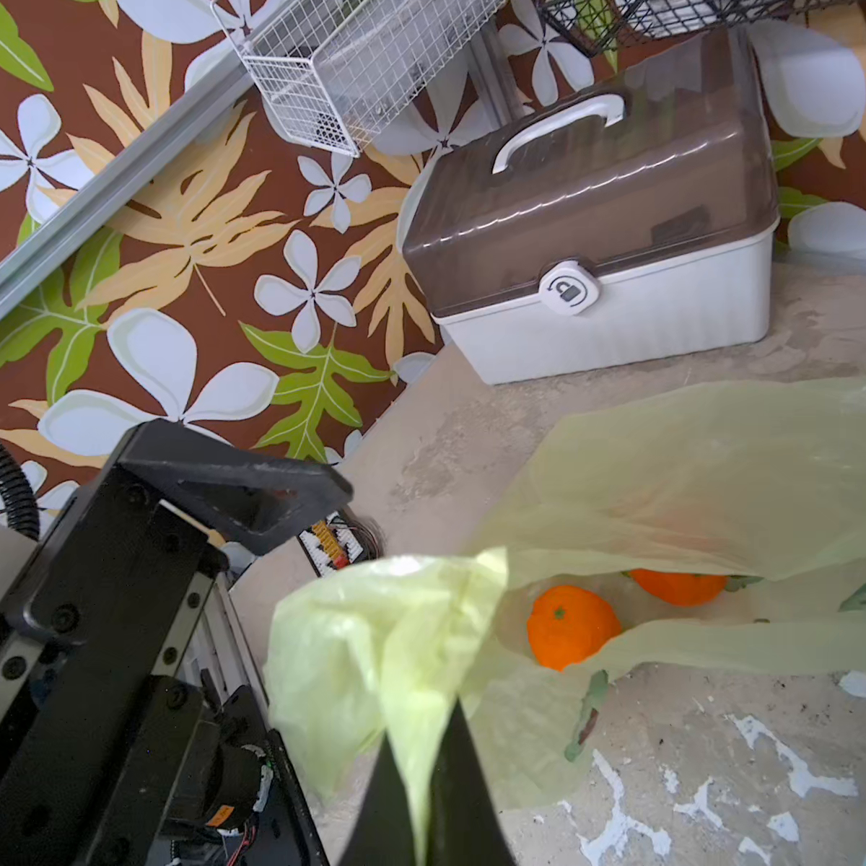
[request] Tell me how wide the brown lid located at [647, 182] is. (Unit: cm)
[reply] ~17.7 cm
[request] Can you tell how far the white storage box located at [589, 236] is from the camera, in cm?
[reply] ~42.4 cm
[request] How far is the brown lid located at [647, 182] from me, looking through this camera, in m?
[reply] ~0.379 m
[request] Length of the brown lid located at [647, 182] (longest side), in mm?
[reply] ~305 mm
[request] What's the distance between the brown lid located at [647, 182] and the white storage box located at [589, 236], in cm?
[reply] ~5.8 cm
